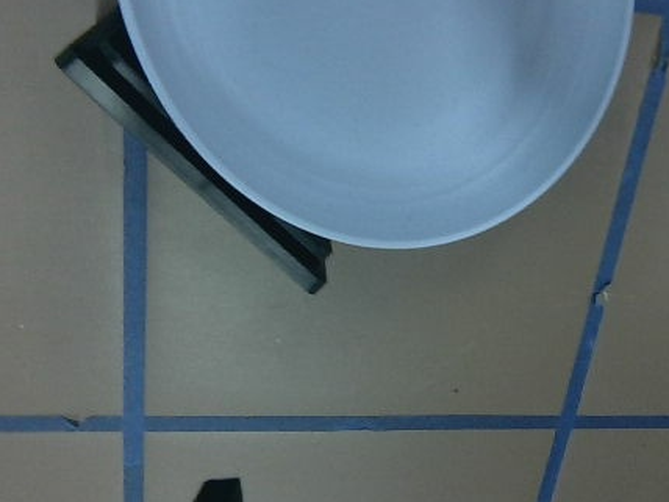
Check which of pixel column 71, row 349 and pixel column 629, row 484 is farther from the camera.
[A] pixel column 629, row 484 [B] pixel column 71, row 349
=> [A]
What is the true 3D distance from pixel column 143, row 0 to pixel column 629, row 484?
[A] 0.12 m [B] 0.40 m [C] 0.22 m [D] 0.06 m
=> [B]
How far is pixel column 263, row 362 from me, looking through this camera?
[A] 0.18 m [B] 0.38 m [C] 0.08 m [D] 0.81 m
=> [B]
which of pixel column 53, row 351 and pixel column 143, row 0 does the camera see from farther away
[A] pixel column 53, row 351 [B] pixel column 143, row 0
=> [A]
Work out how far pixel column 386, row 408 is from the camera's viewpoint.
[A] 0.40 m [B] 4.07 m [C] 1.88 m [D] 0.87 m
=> [A]
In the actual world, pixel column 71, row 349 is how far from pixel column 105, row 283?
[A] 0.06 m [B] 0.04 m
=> [B]
